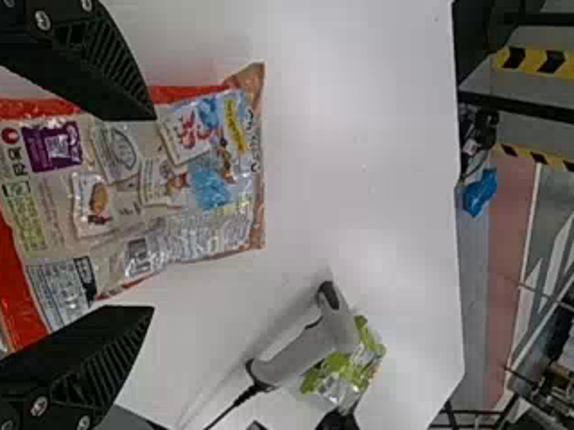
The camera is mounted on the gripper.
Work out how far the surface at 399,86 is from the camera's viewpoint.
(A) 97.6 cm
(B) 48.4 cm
B
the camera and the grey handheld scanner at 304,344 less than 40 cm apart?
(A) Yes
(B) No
B
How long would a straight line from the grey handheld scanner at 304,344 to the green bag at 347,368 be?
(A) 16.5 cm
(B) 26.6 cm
B
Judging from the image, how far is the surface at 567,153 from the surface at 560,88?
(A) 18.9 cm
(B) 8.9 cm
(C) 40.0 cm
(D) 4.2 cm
C
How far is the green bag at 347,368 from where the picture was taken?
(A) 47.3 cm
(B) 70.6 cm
B
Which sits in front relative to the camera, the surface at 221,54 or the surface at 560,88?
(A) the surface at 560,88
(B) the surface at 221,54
B
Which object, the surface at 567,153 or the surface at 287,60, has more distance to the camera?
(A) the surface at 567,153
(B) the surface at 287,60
A
